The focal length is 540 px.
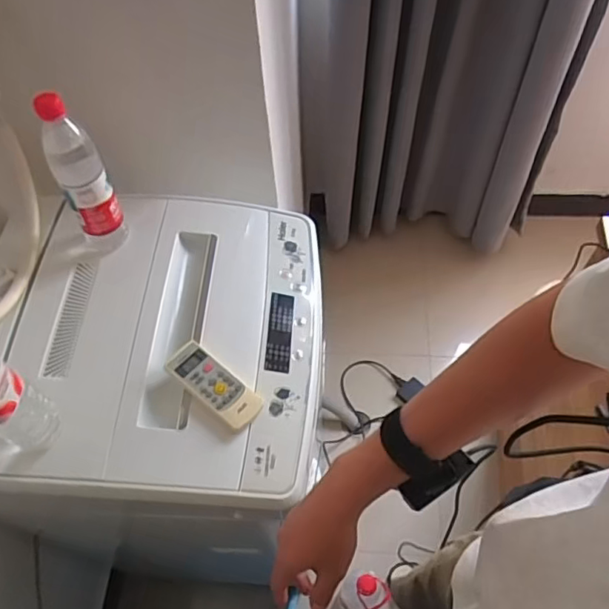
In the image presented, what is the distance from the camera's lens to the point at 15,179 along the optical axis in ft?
2.76

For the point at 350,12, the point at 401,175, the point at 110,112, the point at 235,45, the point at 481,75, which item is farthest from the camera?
the point at 401,175

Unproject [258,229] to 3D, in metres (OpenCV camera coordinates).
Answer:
(-0.075, -0.115, 0.873)

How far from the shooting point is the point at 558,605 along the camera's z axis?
1.035 feet

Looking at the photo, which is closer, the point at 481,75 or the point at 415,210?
the point at 481,75

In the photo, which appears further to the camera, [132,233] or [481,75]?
[481,75]

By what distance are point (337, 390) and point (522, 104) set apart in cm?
98.3

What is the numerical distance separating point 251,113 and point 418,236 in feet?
4.07

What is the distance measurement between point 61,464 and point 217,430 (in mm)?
191

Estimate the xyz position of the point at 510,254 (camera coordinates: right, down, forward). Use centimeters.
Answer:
(76.8, -17.7, 207.6)

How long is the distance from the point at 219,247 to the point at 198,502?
0.40 meters

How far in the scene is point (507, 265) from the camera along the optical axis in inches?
82.14

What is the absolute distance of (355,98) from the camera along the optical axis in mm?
1725

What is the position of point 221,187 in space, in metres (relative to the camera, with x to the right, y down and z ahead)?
(-0.161, -0.219, 1.065)

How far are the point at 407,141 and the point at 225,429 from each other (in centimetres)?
144.9

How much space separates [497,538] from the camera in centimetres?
41.6

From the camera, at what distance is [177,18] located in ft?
2.64

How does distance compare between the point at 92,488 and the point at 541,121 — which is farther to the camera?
the point at 541,121

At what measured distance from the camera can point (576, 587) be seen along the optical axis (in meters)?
0.30

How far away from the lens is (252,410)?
670 millimetres

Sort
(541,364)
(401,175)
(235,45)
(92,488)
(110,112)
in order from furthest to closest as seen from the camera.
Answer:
(401,175)
(110,112)
(235,45)
(92,488)
(541,364)

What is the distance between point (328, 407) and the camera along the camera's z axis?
64.16 inches

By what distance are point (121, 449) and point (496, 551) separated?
0.44 metres
